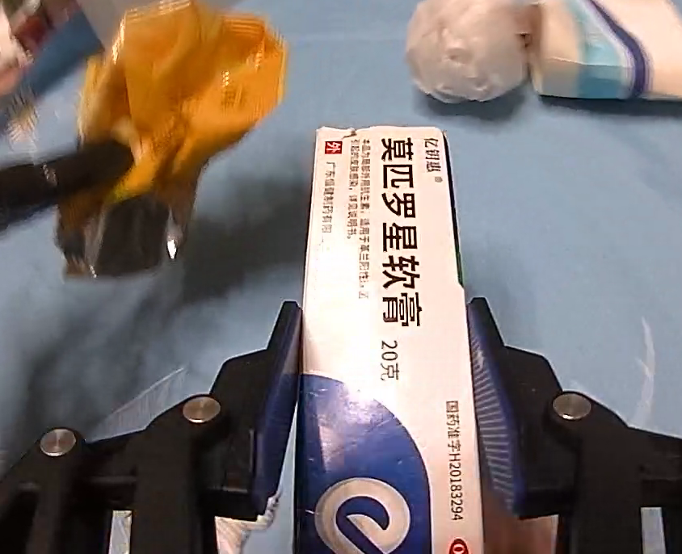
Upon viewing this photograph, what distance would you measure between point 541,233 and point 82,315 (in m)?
0.245

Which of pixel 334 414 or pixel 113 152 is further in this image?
pixel 113 152

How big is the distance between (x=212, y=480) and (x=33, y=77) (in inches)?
22.54

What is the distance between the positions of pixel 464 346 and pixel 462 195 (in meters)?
0.120

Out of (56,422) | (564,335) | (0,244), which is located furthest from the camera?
(0,244)

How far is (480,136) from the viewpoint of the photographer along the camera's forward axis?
0.238 meters

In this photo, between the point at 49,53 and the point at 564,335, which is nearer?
the point at 564,335

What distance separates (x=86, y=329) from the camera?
0.253 meters

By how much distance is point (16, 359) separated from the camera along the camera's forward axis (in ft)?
0.849

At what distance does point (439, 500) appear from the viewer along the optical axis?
0.100 m

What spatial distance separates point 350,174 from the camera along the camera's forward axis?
0.465 feet

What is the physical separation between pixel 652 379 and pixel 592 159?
0.110 meters

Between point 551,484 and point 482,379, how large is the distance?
0.036 metres

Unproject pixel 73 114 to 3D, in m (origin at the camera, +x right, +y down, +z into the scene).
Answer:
(-0.277, -0.151, 0.434)

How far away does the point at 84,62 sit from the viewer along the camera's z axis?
0.503 meters

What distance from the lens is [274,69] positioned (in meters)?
0.185

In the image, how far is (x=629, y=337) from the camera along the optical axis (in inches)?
6.17

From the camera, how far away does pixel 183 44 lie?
0.178 metres

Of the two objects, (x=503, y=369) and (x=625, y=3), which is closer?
(x=503, y=369)

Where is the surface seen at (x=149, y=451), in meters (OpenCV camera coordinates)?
(-0.032, 0.030, 0.075)

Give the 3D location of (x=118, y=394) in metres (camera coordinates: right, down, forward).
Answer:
(-0.107, 0.060, 0.220)

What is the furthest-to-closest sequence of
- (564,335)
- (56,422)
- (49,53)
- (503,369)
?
(49,53), (56,422), (564,335), (503,369)

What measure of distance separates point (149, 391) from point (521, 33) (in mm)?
250
